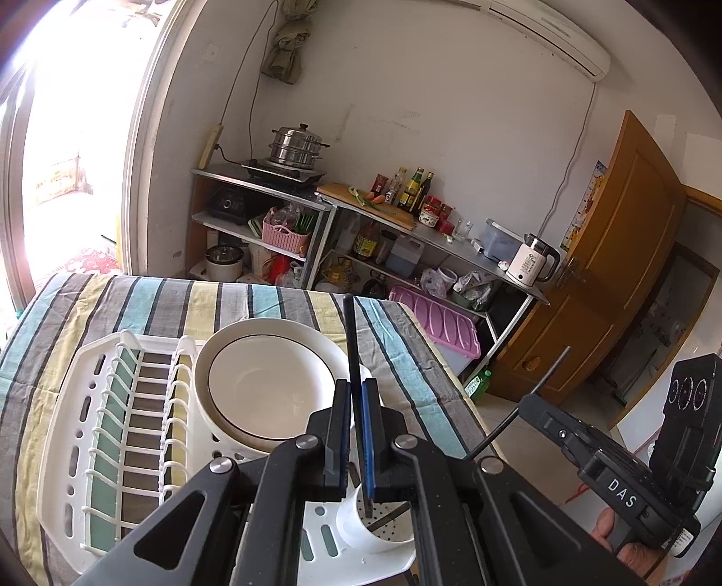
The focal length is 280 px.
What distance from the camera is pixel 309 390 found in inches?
10.06

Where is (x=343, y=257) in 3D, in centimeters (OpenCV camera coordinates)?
(-7.7, -32.1, 149.7)

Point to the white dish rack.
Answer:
(67, 450)

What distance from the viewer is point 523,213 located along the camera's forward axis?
133.9cm

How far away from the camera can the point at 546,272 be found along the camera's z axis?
1081mm

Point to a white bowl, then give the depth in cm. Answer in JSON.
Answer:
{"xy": [266, 383], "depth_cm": 25.0}

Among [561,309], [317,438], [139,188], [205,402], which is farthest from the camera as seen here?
[561,309]

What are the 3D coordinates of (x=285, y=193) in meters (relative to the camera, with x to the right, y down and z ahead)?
(-0.302, -0.512, 1.054)

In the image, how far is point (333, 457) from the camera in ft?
0.244

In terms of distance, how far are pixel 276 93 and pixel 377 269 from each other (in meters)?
1.241

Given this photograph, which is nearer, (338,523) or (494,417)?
(338,523)

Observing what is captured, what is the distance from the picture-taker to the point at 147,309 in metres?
0.320

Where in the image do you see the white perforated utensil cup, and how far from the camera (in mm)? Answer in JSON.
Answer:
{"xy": [361, 533], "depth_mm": 165}

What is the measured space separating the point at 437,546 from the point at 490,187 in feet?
5.425

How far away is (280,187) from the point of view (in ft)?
3.534

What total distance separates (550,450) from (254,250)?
2.260m

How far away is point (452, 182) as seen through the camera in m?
1.344

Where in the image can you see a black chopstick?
[351,333]

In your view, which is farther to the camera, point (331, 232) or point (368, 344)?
point (331, 232)

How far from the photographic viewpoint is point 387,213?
44.33 inches

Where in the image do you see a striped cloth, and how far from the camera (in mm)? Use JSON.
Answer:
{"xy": [171, 302], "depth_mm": 349}

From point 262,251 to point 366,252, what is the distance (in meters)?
0.587
